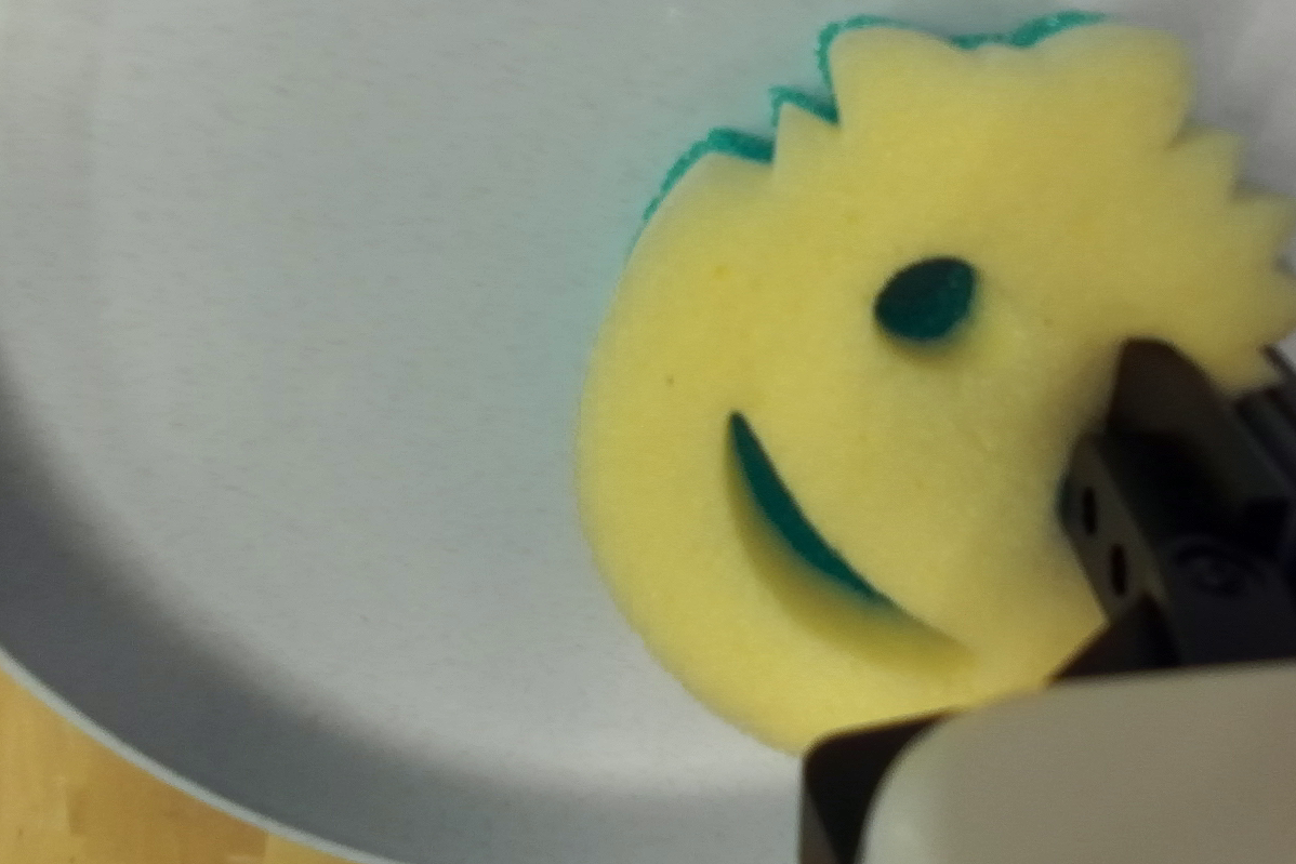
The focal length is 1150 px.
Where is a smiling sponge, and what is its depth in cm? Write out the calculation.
Location: (896, 457)
Opposite edges: (687, 687), (1142, 28)
Size in the image = √((1142 − 687)² + (687 − 28)²) = 801 px
Real size ≈ 10.2 cm
Depth = focal length × real size ÷ size in the image = 1150 × 10.2 ÷ 801 = 14.6 cm
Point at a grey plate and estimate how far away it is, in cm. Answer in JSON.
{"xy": [196, 142], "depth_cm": 16.2}
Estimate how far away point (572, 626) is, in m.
0.214
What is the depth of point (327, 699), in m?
0.216
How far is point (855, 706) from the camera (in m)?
0.163
